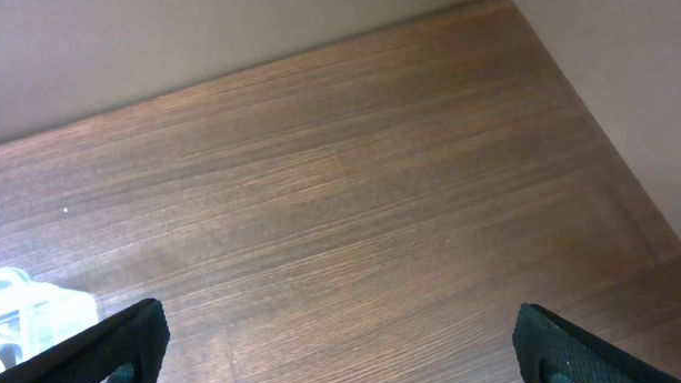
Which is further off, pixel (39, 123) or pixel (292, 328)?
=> pixel (39, 123)
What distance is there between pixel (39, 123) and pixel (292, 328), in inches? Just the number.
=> 14.7
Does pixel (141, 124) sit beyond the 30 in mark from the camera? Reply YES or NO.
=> NO
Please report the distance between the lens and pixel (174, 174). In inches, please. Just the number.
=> 15.9
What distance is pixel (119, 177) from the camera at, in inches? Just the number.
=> 15.8
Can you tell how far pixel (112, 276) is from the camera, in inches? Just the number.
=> 14.4
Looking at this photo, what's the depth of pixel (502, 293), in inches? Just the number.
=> 14.6
